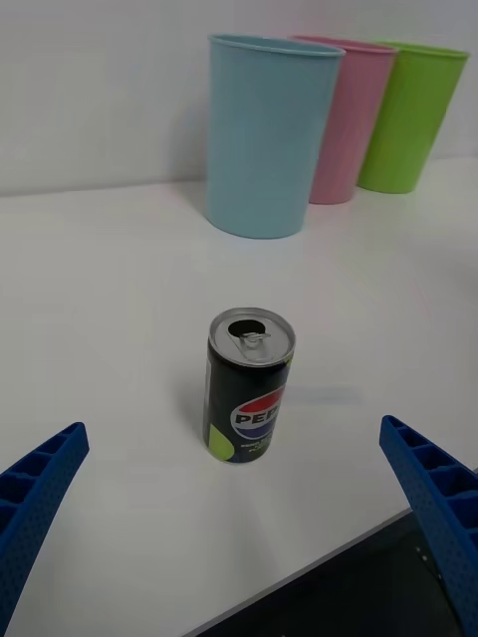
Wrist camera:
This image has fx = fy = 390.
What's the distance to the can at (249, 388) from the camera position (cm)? Around 22.8 centimeters.
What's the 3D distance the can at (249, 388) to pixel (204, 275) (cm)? They're about 26.4 centimeters apart.
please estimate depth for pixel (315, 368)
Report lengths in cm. Its depth is about 36.1 centimeters.
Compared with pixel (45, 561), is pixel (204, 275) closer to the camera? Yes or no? no
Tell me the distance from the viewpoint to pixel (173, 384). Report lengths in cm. Depth: 33.3 centimeters.
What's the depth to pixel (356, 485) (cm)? Pixel (356, 485) sits about 27.5 centimeters away.
